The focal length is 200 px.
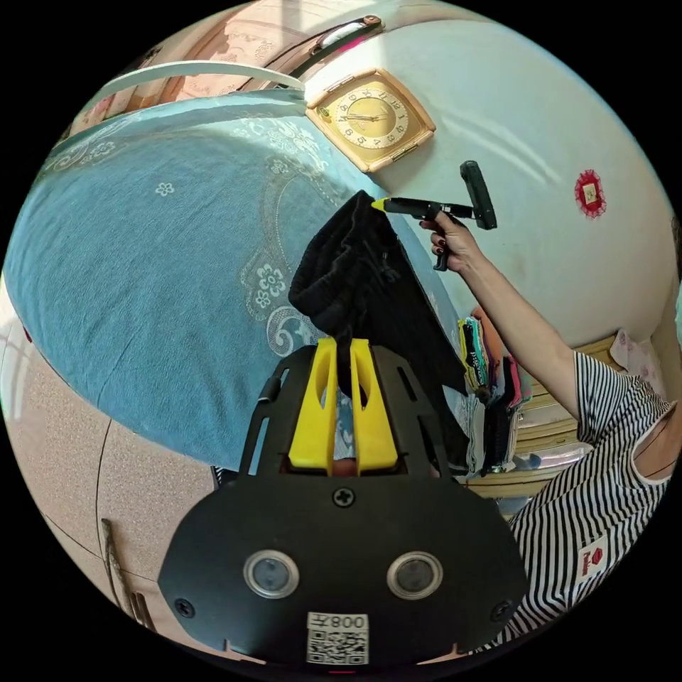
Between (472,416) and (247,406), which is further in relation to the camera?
(472,416)

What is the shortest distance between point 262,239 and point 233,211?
0.057m

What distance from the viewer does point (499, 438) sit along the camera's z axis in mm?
1052

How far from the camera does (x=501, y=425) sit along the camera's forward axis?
1.088 metres

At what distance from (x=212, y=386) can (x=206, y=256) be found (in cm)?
13.4

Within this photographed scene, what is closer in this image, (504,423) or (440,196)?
(440,196)

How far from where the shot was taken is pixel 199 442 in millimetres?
141

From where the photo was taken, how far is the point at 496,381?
1137 millimetres

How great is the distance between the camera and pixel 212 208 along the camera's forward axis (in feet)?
0.589

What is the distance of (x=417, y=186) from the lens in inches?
27.71

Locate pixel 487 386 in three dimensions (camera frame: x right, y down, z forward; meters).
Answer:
(1.028, 0.279, 1.192)

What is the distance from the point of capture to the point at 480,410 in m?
1.039

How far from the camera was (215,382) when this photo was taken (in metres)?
0.158

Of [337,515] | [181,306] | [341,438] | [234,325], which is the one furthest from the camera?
[341,438]

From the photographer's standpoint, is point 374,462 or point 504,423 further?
point 504,423

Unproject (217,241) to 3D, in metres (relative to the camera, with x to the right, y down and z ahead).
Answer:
(-0.142, -0.119, 0.182)

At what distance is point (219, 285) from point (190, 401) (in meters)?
0.117

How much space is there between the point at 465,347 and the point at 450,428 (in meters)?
0.701

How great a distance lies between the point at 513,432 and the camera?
1005 mm

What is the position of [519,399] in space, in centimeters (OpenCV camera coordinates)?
(139.0, 41.5, 117.5)

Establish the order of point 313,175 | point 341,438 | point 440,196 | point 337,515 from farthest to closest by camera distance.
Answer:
point 440,196 > point 313,175 > point 341,438 > point 337,515

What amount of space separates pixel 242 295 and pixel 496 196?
3.708ft

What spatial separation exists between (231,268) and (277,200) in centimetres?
17.0
